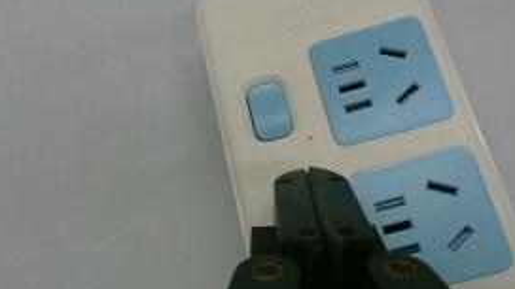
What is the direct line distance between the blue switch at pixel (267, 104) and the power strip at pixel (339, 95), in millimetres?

21

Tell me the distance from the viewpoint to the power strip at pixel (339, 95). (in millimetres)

118

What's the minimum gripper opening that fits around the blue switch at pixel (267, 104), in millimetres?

11

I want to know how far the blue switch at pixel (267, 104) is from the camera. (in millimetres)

121

